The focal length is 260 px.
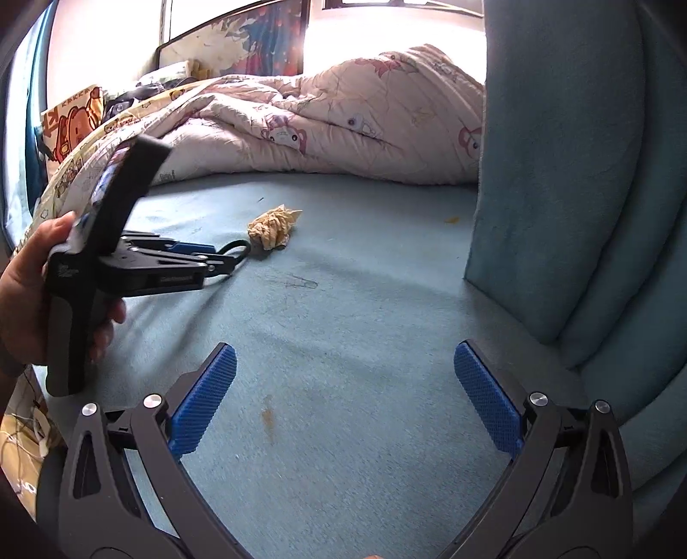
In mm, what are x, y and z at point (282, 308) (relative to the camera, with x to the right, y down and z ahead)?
(-52, 29, 216)

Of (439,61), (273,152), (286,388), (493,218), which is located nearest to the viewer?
(286,388)

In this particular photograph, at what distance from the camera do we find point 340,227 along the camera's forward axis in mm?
319

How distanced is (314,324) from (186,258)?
114 mm

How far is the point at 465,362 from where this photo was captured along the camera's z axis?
0.103m

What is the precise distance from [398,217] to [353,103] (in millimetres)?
206

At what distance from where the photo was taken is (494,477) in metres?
0.105

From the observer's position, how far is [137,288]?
127mm

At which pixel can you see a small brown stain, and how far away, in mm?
[269,419], 141 mm

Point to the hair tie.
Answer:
(238,247)

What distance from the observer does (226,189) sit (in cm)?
42.8

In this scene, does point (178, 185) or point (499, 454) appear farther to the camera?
point (178, 185)

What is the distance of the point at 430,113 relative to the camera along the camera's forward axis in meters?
0.328

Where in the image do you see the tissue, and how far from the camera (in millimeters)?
[273, 230], 270 millimeters

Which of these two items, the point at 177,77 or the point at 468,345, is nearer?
the point at 468,345

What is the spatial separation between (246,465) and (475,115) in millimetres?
476

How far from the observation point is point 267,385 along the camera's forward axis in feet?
0.525

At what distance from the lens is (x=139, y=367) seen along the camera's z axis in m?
0.157

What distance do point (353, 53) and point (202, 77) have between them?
21.74 inches

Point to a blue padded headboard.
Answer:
(580,172)

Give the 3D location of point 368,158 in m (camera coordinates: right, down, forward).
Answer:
(0.038, -0.184, 0.396)
